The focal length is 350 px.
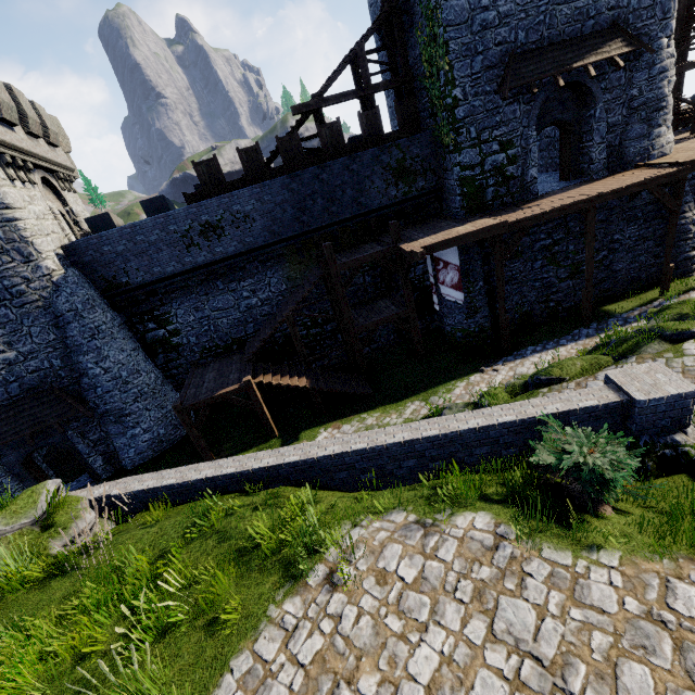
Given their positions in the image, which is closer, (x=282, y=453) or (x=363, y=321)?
(x=282, y=453)

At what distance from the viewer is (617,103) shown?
1529 cm

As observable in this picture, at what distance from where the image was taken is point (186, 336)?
1834cm

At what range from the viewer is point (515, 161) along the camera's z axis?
1570 cm

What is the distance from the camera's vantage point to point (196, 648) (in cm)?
468

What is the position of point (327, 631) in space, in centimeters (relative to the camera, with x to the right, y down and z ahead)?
(-26, 362, 443)

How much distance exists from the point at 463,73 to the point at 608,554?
55.2 feet

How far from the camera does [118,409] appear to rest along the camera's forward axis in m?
16.1

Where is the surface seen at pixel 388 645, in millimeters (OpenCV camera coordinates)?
(483, 3538, 4125)

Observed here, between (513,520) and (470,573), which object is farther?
(513,520)

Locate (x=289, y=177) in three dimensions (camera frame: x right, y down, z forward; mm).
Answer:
(-2685, -7856, 16062)

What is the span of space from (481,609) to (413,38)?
20933 millimetres

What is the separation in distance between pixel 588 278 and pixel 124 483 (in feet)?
61.4

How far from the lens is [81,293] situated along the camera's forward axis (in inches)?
578

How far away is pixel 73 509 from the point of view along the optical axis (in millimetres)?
7730

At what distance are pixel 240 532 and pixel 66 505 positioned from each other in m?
4.76

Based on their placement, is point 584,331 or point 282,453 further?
point 584,331

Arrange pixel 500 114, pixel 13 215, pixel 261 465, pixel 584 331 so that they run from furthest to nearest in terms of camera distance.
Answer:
pixel 584 331
pixel 500 114
pixel 13 215
pixel 261 465

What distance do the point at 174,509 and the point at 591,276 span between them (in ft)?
58.9

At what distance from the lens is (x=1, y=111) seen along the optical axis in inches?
524

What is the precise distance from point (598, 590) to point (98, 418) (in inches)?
763

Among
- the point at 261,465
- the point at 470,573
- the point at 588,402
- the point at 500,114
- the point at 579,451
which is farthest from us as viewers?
the point at 500,114

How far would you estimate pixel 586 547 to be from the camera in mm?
4500
